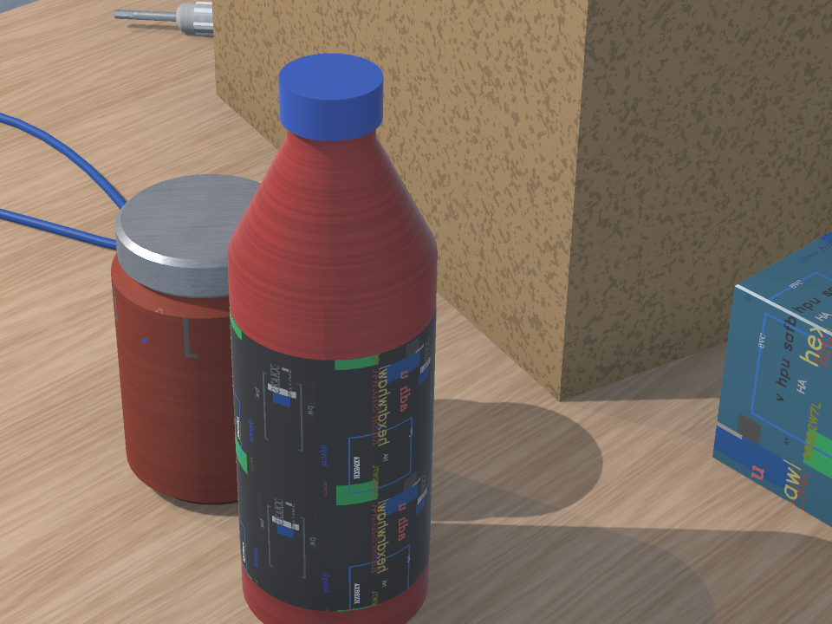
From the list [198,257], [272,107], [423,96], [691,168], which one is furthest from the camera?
[272,107]

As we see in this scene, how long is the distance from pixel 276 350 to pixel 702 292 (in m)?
0.244

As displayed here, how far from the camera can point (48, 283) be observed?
0.803 m

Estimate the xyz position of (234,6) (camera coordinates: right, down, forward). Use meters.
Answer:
(-0.086, -0.145, 0.902)

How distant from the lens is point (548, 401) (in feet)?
2.422

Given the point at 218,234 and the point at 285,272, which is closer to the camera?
the point at 285,272

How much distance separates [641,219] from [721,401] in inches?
2.94

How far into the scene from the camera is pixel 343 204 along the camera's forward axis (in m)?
0.547

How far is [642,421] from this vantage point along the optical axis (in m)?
0.728

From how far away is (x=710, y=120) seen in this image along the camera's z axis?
70.5cm

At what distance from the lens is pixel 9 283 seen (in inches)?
31.58

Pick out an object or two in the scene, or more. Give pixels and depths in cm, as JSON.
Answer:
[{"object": "bottle", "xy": [333, 363], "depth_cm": 56.1}]

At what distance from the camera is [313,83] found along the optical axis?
54.0 centimetres

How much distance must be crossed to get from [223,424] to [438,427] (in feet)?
0.331

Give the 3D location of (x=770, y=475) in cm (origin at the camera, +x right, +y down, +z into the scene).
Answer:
(12.9, 5.9, 69.0)

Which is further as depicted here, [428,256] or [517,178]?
[517,178]

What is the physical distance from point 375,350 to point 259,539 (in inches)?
3.46

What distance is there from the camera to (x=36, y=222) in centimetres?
83.7
